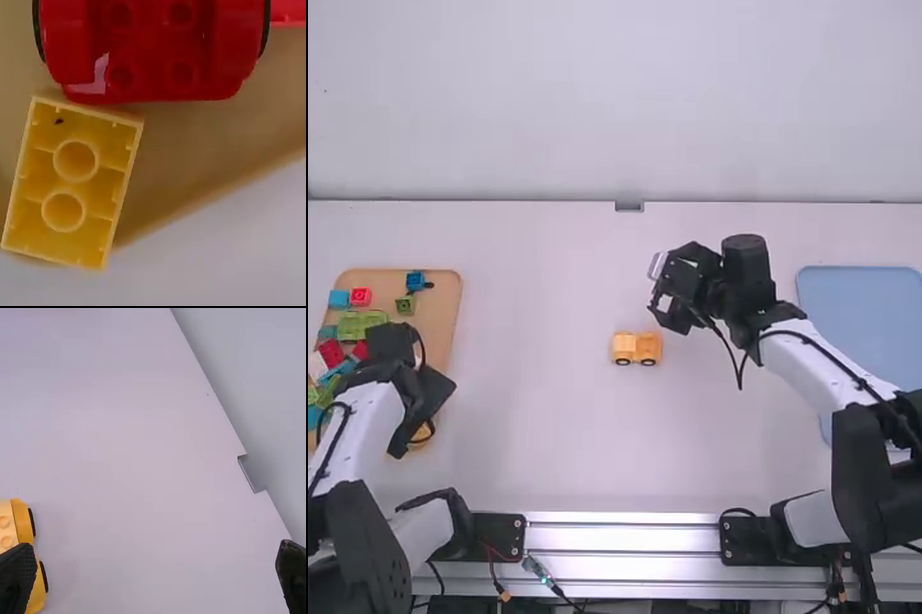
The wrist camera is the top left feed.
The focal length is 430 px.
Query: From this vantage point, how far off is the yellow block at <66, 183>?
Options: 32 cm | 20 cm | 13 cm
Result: 13 cm
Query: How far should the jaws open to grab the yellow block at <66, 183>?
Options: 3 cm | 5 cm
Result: 3 cm
